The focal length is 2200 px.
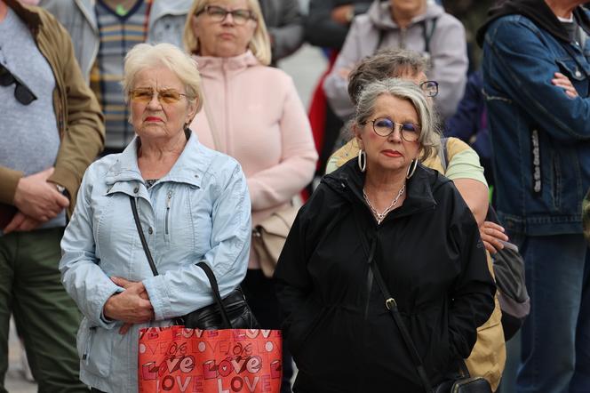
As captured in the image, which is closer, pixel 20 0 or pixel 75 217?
pixel 75 217

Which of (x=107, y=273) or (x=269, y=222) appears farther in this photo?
(x=269, y=222)

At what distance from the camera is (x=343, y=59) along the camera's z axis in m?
13.8

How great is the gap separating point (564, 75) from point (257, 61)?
1655mm

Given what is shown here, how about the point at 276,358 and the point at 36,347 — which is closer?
the point at 276,358

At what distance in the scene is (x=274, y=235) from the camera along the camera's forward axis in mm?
10250

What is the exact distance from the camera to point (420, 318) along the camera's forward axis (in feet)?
25.5

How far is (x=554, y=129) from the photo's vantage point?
9820 mm

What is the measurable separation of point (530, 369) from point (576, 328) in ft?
1.08

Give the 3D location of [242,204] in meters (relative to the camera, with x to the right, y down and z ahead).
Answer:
(-0.21, 0.03, 8.67)

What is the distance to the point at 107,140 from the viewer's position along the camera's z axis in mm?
12375

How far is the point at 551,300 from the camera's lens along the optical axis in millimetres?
10148

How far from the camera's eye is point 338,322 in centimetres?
780

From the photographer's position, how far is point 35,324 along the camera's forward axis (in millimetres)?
10039

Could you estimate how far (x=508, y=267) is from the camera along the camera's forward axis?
914 centimetres

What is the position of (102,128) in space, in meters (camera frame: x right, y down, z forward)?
(-0.95, -0.33, 10.83)

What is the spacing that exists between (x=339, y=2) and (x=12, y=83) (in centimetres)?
561

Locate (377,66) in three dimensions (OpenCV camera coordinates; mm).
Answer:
(335, -531, 8969)

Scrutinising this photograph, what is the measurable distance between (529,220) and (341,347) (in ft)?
8.38

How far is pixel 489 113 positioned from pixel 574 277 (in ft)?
3.15

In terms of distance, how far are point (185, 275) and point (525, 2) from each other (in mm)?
2665
